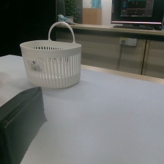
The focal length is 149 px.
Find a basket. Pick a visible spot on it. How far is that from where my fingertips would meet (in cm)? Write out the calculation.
Where the fingertips would meet: at (112, 90), depth ~ 11.2 cm
Basket: at (50, 63), depth ~ 33.9 cm
Ahead = object depth - fingertip depth = 33.9 - 11.2 = 22.7 cm
Right of the fingertips ~ -12.4 cm
Down from the fingertips ~ -4.9 cm
Straight-line distance = sqrt(ahead**2 + right**2 + down**2) = sqrt(22.7**2 + (-12.4)**2 + (-4.9)**2) = 26.3 cm
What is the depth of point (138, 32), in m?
1.407
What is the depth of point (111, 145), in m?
0.215
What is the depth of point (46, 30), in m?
1.411
